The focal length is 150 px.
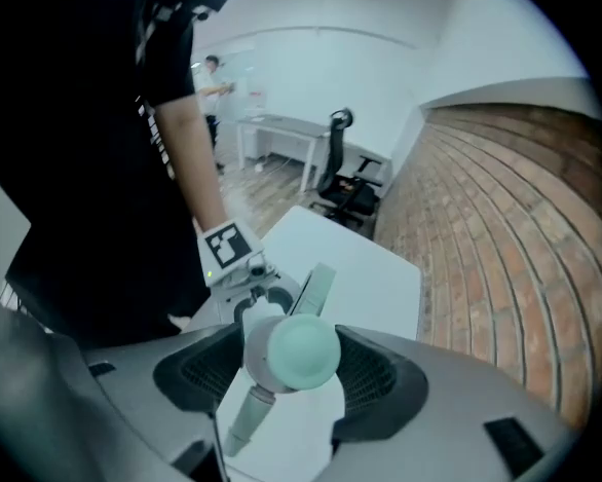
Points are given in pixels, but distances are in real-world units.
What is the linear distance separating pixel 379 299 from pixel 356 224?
4.779 ft

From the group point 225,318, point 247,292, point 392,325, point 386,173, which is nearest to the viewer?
point 225,318

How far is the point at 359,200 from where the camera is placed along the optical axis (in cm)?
131.4

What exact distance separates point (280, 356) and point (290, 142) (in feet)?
9.503

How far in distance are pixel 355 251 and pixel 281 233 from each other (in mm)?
275

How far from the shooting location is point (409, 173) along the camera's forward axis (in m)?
1.322

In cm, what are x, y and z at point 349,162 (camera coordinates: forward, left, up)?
(204.6, -69.4, 109.6)

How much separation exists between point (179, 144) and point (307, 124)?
2182 mm

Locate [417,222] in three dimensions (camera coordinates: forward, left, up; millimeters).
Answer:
(773, -654, 110)

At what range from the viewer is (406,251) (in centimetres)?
75.5

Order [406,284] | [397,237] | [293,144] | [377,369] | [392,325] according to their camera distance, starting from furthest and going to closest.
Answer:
[293,144] → [397,237] → [406,284] → [392,325] → [377,369]

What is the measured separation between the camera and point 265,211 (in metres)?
1.721

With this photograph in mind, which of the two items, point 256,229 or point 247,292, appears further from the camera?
point 256,229

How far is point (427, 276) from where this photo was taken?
484 mm

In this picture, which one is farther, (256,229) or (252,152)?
(252,152)

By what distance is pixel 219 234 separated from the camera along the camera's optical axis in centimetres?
18.9

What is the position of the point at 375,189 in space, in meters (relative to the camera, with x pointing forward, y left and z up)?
(2.168, -1.105, 0.764)

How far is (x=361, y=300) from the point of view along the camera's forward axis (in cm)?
43.3

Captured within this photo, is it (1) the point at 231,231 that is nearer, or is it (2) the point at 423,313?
(1) the point at 231,231

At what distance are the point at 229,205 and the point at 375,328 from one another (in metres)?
1.822

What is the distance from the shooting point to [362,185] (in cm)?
112.7

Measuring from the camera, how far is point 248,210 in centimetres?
169.5

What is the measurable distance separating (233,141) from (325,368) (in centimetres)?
371.8
